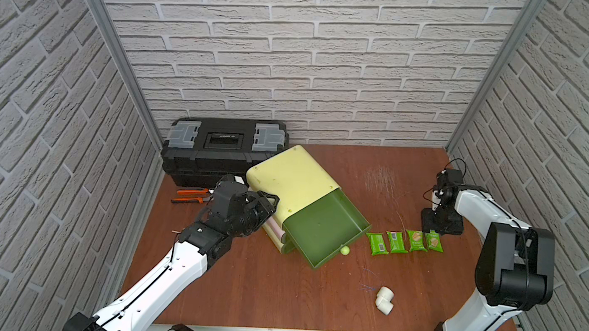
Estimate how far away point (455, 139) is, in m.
1.21
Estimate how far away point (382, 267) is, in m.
0.92
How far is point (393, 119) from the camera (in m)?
1.16
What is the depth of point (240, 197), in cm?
60.7
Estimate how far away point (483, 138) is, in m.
1.07
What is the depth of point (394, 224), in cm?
101.3
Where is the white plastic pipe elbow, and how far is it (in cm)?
(385, 296), 83.6 cm
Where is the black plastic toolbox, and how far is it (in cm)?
(195, 152), 97.2 cm
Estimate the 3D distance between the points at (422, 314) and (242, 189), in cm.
62.2
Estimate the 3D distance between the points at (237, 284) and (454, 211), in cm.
61.0
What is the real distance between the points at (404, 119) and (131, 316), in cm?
107.8
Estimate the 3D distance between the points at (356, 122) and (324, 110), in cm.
13.7
